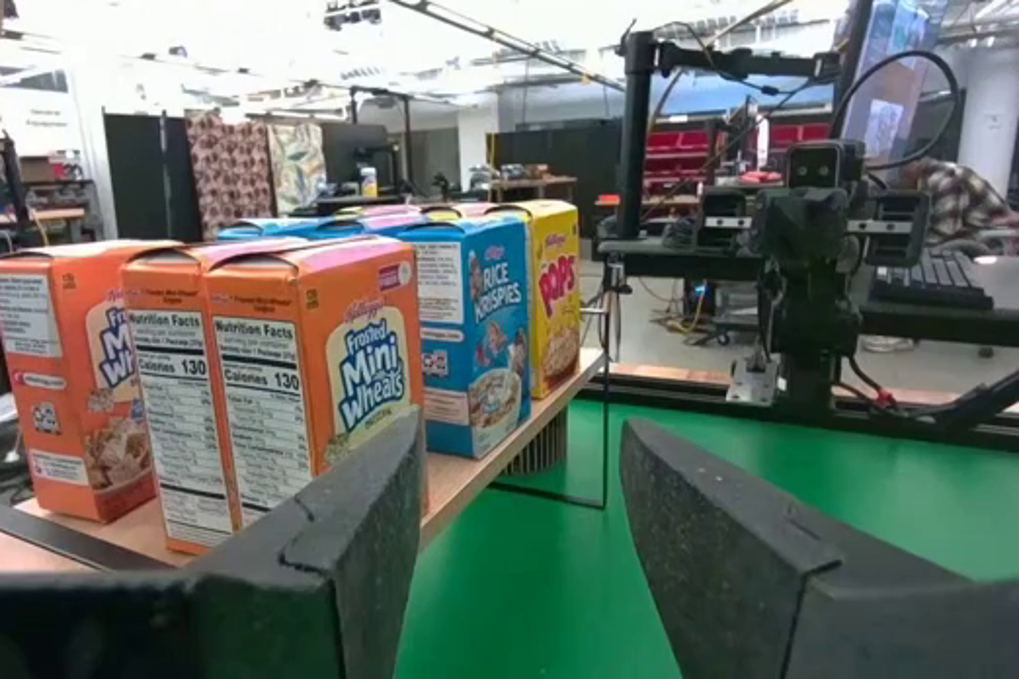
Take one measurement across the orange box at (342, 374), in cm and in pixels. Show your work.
Real size ≈ 7.8 cm
Edges: (223, 393), (420, 362)
Apparent size = √((420 - 223)² + (393 - 362)²) = 199 px
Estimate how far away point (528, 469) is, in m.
0.634
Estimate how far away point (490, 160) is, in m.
5.180
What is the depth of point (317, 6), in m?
4.978
